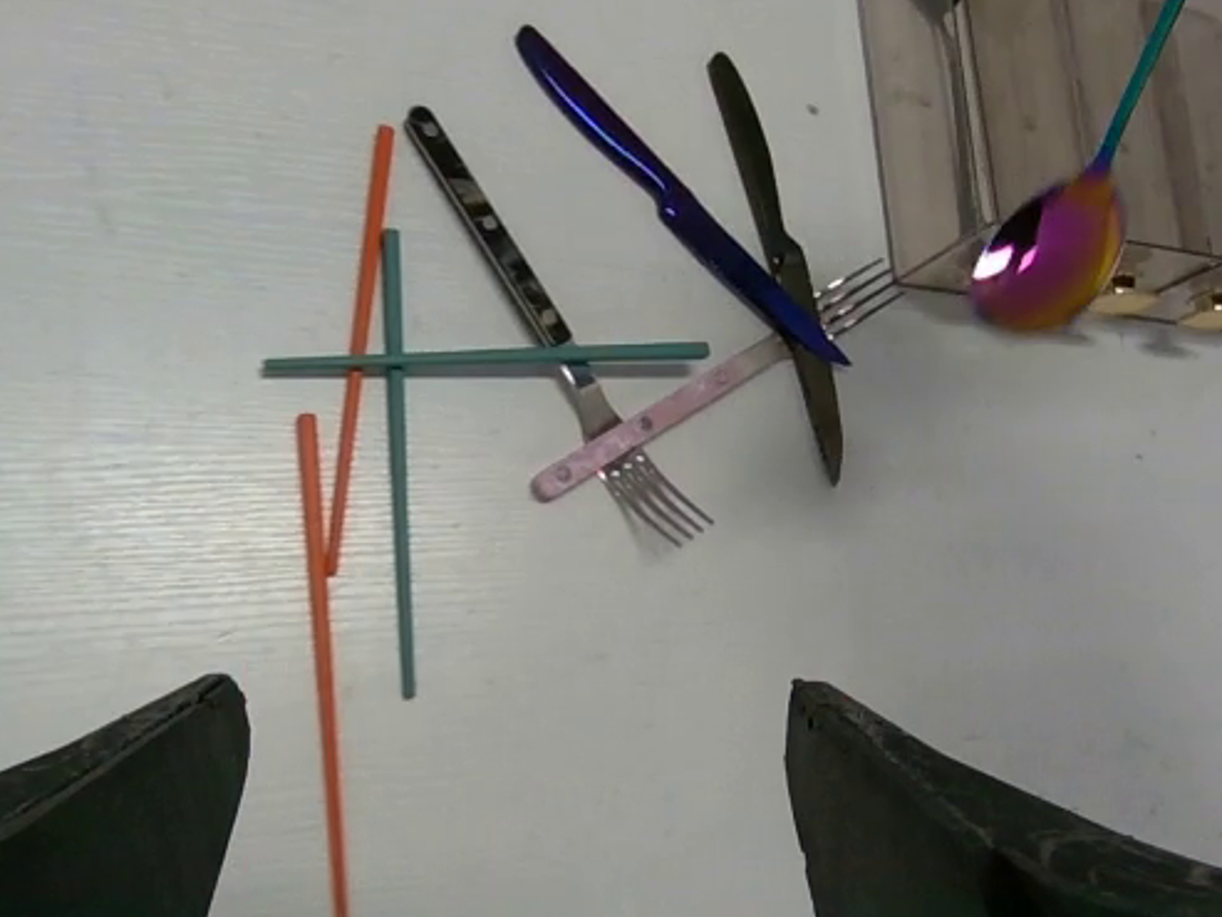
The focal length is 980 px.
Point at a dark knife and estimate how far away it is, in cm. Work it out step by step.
Pixel: (568, 87)
Opposite edges: (515, 41), (834, 363)
Size in pixels = √((834 − 515)² + (363 − 41)²) = 453 px
Real size ≈ 20.6 cm
Depth = focal length × real size ÷ size in pixels = 980 × 20.6 ÷ 453 = 44.6 cm
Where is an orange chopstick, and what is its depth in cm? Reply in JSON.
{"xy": [385, 135], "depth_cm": 39.7}
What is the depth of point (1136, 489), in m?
0.539
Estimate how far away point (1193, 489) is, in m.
0.557
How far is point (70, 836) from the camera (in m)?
0.096
